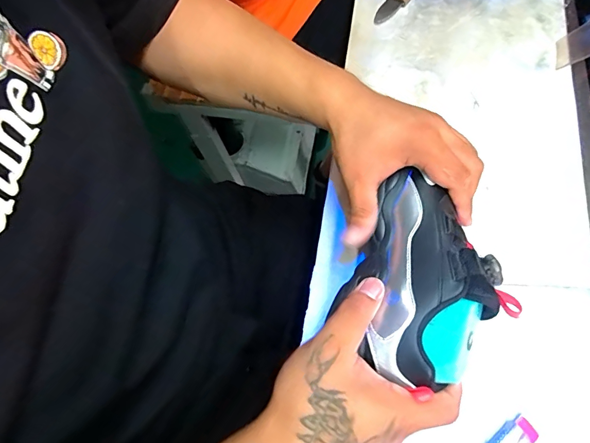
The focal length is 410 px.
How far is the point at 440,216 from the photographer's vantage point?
30.9cm

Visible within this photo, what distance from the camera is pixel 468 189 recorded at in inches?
12.60

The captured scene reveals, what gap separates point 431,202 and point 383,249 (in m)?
0.055

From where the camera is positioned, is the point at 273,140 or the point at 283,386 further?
the point at 273,140

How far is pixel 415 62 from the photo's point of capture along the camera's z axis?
1.610 ft

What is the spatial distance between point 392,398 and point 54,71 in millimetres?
301

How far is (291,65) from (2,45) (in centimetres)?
19.7

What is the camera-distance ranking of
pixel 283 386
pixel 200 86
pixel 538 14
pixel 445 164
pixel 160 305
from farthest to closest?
pixel 538 14, pixel 200 86, pixel 160 305, pixel 445 164, pixel 283 386

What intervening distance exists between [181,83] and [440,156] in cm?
25.8

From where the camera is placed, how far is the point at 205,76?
38.9 centimetres

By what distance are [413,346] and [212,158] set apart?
0.805 m

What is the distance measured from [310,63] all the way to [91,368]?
0.295 metres

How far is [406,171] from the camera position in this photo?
0.332 m

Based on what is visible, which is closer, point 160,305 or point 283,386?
point 283,386

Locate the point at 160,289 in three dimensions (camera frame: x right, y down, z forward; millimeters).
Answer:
(-108, 56, 356)

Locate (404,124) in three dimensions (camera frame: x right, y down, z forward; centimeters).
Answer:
(8.8, -7.7, 31.3)

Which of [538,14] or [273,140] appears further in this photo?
[273,140]

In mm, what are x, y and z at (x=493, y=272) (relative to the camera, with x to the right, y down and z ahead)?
(147, 38, 284)

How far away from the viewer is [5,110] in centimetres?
24.6

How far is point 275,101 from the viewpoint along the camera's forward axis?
375mm

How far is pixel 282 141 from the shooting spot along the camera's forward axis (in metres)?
1.138

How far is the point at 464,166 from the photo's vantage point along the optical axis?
317 mm

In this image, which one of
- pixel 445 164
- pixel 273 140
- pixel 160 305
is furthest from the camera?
pixel 273 140
